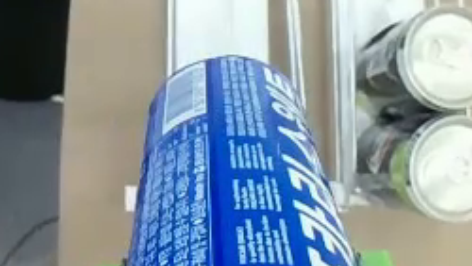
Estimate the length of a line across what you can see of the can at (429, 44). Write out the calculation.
Actual size: about 5.0 cm
Edge pixels: (429, 10), (429, 106)
Size in pixels = 106 - 10 = 96 px
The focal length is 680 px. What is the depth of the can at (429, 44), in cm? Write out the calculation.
Distance from the camera = focal length * actual size / size in pixels = 680 * 5.0 / 96 = 35.4 cm
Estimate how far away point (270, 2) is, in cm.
48.4
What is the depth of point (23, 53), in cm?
99.1
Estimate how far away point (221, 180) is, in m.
0.144
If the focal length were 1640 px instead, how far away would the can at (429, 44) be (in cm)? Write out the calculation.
Distance from the camera = focal length * actual size / size in pixels = 1640 * 5.0 / 96 = 85.4 cm
